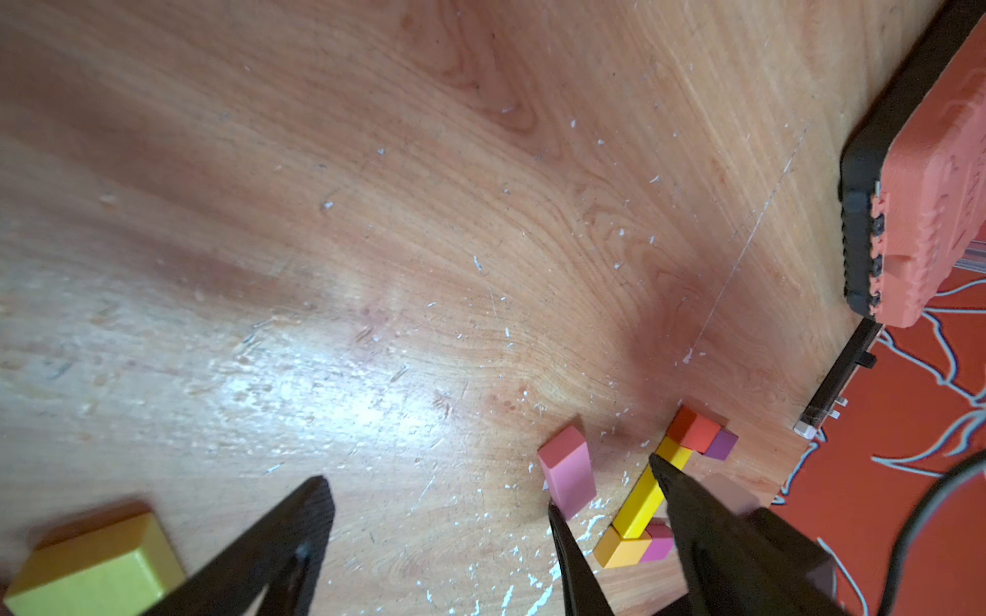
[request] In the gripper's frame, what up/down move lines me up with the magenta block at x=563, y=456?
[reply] 8.8 cm down
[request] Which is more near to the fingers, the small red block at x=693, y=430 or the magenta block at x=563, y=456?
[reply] the magenta block
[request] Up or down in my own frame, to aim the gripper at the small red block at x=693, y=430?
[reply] down
